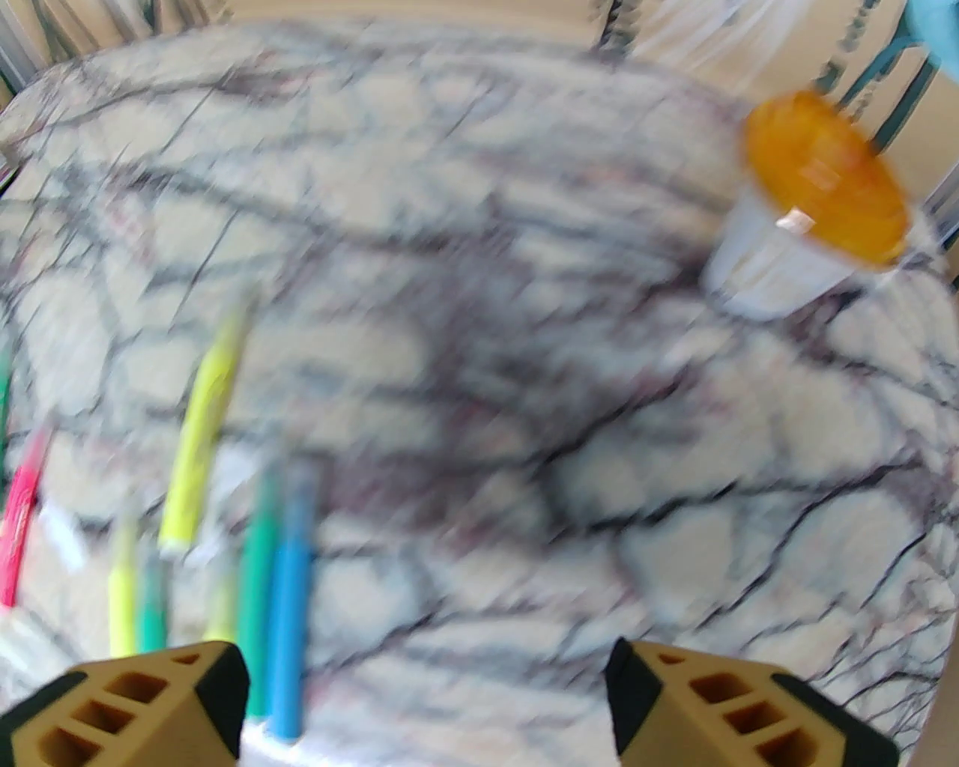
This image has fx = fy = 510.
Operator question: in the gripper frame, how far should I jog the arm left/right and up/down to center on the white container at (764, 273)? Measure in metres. The in-plane displacement from the gripper axis to the white container at (764, 273) amounts to 0.153 m right and 0.045 m up.
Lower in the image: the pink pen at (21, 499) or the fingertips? The fingertips are lower in the image.
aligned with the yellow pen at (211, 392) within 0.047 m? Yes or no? No.
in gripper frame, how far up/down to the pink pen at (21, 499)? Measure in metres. In gripper coordinates, the vertical correction needed to align with the pink pen at (21, 499) is 0.068 m down.
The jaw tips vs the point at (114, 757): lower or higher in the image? The jaw tips are higher in the image.
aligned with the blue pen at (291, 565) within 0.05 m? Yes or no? No.
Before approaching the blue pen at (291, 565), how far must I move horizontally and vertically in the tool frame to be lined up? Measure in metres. Aligning the claw with the blue pen at (291, 565) in the gripper's own frame takes 0.062 m left and 0.075 m down.
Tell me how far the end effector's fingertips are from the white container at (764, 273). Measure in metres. 0.210 m from the fingertips.
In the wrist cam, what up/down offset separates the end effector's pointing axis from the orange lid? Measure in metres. Go 0.104 m up.
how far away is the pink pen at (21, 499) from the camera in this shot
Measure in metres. Looks like 0.208 m.
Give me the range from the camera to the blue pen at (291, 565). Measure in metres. The camera is 0.200 m from the blue pen at (291, 565).
